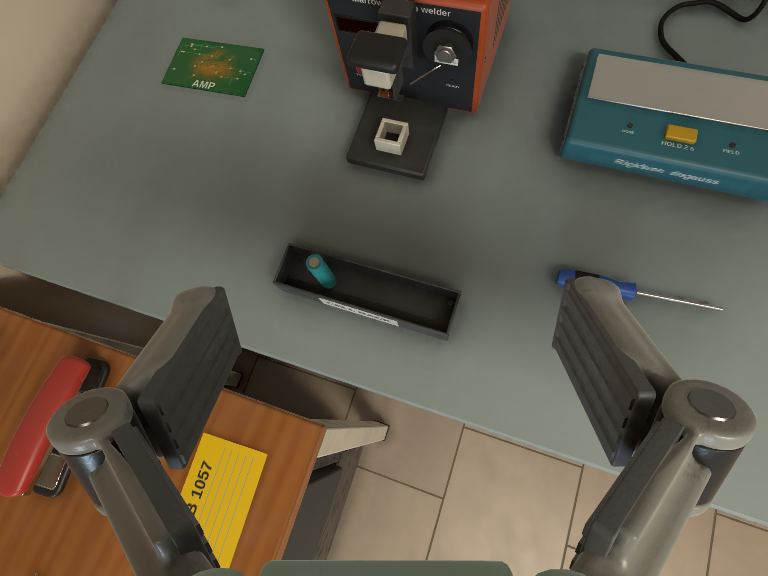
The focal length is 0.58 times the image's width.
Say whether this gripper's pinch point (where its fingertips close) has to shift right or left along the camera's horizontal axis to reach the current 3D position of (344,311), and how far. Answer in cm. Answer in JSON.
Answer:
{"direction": "left", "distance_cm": 4.7}

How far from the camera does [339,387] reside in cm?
133.6

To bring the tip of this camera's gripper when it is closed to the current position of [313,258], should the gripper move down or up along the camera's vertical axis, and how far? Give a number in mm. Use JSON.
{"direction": "up", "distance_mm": 38}

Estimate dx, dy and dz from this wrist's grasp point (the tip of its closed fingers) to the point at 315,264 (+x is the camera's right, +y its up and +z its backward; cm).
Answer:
(-7.2, 3.2, -32.1)

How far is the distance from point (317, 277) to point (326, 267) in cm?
1.6

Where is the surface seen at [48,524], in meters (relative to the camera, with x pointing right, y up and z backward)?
(-0.357, -0.251, -0.483)

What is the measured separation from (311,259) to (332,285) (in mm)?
61

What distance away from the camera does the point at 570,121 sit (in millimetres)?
499

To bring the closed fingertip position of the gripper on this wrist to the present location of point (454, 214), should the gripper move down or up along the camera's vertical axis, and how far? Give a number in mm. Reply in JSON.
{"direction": "up", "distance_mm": 94}

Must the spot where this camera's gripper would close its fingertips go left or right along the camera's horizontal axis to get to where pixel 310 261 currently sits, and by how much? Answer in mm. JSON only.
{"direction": "left", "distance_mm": 77}

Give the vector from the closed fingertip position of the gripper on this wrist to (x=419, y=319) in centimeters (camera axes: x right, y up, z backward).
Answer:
(3.6, -2.6, -35.9)

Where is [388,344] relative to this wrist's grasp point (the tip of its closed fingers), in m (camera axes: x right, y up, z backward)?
(0.002, -0.054, -0.358)

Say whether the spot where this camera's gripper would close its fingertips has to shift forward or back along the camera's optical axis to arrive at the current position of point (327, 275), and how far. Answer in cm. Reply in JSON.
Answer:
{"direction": "forward", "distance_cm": 34.7}

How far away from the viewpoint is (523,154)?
21.27 inches

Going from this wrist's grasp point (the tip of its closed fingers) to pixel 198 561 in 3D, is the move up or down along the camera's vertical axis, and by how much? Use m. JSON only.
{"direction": "down", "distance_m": 0.037}

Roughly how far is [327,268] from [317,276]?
0.01m

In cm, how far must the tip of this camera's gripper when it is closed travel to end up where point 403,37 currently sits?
36.1

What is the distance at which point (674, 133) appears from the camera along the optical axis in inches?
18.55

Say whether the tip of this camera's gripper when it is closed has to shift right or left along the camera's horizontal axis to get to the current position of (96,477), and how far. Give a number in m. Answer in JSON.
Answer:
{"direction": "left", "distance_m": 0.059}

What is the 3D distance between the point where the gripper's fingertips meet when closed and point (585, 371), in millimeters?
54
